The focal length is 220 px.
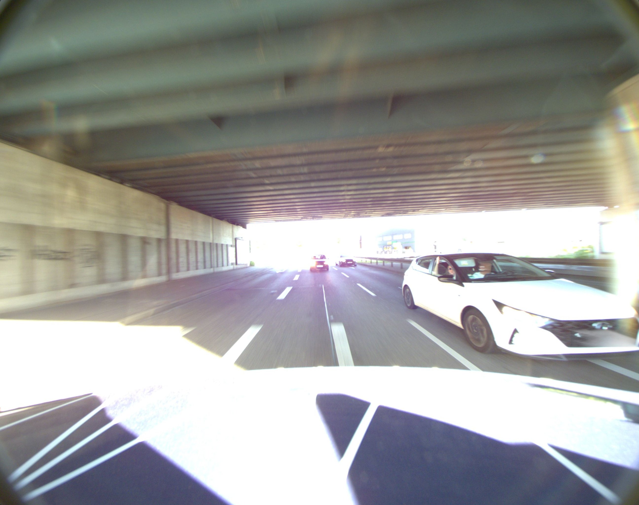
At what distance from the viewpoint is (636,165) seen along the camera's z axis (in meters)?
4.51

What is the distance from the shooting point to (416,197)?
49.2 feet

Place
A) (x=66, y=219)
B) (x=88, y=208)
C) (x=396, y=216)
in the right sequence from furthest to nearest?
1. (x=396, y=216)
2. (x=88, y=208)
3. (x=66, y=219)

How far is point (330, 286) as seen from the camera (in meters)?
11.1

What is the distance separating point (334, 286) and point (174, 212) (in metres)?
10.3

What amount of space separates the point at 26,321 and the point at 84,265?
9.31ft

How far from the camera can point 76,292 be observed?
772 cm

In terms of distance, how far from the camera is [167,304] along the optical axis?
758cm

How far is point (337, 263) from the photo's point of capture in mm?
24542

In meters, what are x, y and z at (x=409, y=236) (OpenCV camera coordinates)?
(24.91, -5.26, 62.85)

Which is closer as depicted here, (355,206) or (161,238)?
(161,238)

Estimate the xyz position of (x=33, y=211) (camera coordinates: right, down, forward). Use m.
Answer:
(-8.50, -1.29, 6.64)

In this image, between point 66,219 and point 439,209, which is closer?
point 66,219

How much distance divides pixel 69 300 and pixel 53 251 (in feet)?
5.56

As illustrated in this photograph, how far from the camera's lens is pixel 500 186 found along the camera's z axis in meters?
12.9

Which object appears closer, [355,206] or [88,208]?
[88,208]

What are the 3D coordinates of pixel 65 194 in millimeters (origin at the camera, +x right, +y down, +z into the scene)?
(-8535, -2019, 7504)

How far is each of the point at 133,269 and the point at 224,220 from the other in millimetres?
12148

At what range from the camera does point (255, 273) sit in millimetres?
18498

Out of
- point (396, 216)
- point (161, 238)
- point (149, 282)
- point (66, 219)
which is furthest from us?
point (396, 216)

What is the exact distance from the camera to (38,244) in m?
6.73

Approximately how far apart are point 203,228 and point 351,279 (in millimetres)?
11347

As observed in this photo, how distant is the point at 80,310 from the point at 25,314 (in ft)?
3.71
